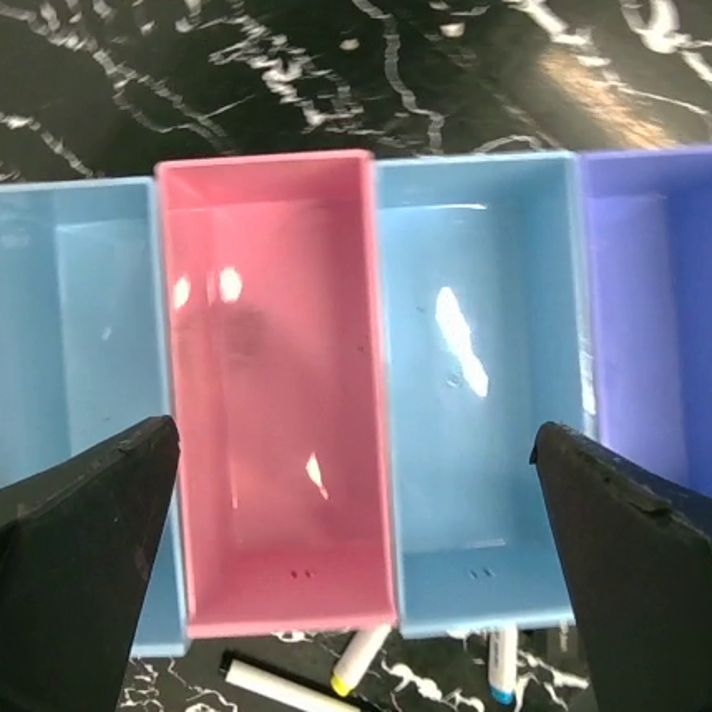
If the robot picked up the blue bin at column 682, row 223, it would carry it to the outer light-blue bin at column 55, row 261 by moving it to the left in the frame.
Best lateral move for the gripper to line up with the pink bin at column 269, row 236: left.
